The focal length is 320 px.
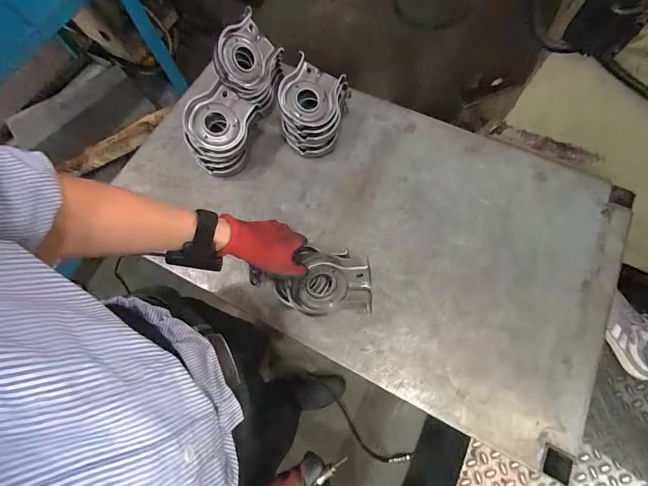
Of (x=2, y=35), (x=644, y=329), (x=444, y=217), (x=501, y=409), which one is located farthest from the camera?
(x=2, y=35)

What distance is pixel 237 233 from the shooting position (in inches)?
16.15

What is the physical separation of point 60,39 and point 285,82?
59.55 inches

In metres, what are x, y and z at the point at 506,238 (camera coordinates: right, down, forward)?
(0.316, -0.008, 0.547)

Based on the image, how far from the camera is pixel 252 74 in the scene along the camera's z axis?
627 mm

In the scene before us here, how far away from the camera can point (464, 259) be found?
547mm

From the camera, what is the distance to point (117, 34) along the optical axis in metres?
1.547

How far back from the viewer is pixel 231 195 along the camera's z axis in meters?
0.628

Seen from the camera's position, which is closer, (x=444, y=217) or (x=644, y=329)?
(x=444, y=217)

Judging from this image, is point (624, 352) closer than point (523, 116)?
No

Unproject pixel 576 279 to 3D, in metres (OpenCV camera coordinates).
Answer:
(0.417, 0.060, 0.517)

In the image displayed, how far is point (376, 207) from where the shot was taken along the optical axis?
0.571 m

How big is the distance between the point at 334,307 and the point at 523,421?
1.044 ft

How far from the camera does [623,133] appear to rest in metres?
0.573

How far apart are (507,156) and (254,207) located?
496mm

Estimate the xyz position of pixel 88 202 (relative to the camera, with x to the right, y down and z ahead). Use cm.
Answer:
(-22.5, -3.9, 31.7)

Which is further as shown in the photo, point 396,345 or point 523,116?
point 523,116

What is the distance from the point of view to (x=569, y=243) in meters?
0.538

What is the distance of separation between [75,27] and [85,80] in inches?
17.17

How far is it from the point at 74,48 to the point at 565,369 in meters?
2.098

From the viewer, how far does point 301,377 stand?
3.889 ft

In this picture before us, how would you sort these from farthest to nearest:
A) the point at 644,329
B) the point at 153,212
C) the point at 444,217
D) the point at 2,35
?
the point at 2,35 > the point at 644,329 > the point at 444,217 > the point at 153,212

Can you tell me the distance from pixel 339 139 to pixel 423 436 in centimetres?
109.0
